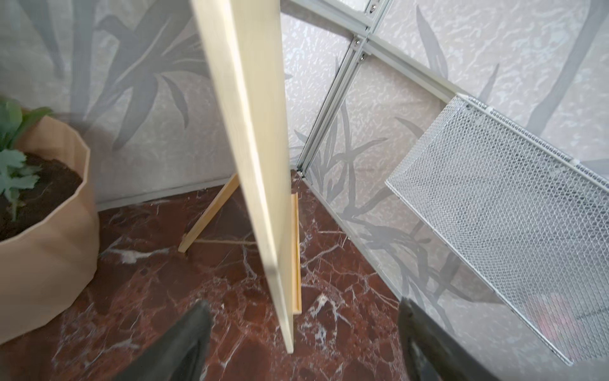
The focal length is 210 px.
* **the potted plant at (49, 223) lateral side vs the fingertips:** Left
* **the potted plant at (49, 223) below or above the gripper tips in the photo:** Above
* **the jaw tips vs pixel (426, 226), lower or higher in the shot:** Lower
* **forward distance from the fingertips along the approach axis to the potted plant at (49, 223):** 9 centimeters
